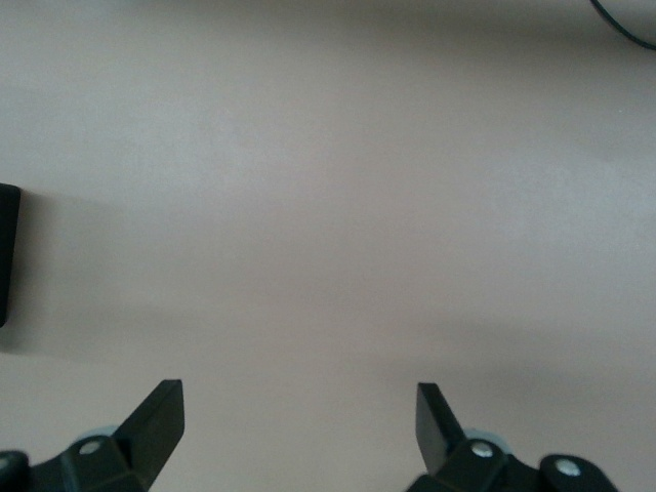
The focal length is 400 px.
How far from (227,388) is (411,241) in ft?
1.18

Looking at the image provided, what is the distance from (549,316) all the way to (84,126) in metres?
0.75

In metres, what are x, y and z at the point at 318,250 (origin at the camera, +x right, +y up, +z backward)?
(-0.018, -0.004, -0.588)

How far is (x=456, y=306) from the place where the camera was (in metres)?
0.59

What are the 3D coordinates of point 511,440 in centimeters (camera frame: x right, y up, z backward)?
(27.5, -29.2, -59.6)

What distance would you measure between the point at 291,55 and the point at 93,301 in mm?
476

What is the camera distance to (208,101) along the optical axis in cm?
57.9

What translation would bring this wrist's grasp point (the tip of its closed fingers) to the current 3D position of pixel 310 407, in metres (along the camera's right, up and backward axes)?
(-0.021, -0.185, -0.441)

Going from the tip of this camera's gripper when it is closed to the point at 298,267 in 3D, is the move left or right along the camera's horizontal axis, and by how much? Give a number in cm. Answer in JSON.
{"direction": "left", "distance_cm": 3.6}

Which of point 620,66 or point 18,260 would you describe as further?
point 18,260

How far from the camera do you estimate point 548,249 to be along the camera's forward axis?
57.5 centimetres

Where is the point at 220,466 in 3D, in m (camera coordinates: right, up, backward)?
(-0.172, -0.344, -0.618)

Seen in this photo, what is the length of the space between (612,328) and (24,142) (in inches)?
36.27

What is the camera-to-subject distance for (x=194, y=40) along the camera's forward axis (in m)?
0.57

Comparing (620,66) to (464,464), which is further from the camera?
(620,66)

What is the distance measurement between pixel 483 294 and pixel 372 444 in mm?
284

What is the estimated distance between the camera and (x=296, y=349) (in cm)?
59.9

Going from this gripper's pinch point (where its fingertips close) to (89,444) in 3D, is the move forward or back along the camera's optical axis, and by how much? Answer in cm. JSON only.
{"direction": "back", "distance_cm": 5.7}

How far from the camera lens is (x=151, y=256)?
1.963 ft

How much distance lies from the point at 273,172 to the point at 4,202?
1.283 feet

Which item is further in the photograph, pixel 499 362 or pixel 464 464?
pixel 499 362

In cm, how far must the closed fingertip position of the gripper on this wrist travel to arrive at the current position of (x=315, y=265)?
42.7

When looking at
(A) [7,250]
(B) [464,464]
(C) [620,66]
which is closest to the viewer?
(B) [464,464]

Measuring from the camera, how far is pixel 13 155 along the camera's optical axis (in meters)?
0.59

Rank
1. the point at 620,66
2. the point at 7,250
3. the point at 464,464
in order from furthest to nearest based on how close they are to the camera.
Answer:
the point at 7,250 → the point at 620,66 → the point at 464,464

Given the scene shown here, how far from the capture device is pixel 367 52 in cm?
56.5

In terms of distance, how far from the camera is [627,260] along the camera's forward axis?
1.877 ft
